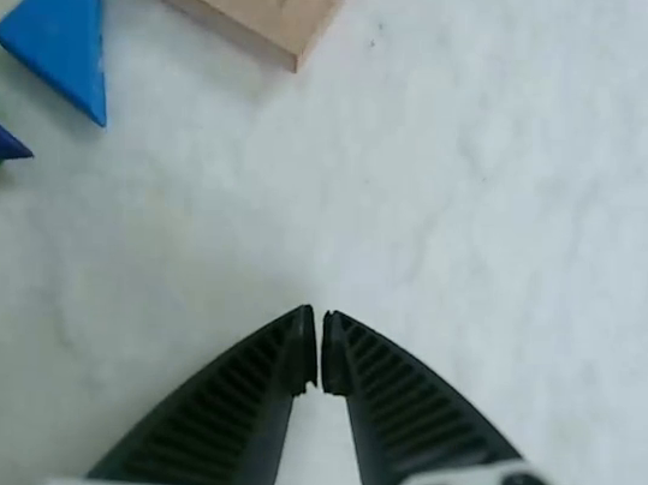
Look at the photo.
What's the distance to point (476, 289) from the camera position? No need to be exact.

Estimated at 6 in.

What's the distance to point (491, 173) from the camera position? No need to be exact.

Estimated at 6 in.

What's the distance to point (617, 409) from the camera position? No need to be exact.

Estimated at 6 in.

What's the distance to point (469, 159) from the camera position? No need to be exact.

Estimated at 6 in.

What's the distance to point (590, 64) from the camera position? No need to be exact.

Estimated at 6 in.

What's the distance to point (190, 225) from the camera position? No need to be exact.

Estimated at 6 in.

